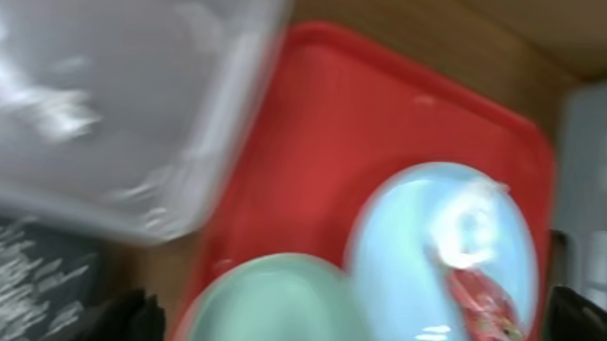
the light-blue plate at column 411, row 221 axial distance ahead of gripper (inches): 9.8
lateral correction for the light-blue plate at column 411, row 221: right
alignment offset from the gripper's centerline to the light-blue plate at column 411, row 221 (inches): right: 1.9, down: 6.0
